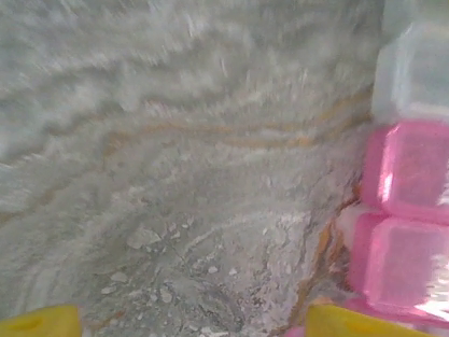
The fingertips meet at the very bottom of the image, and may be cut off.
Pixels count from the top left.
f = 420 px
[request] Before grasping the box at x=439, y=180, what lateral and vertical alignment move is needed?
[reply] right: 7.2 cm and up: 1.7 cm
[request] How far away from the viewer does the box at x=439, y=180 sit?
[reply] ~12.2 cm
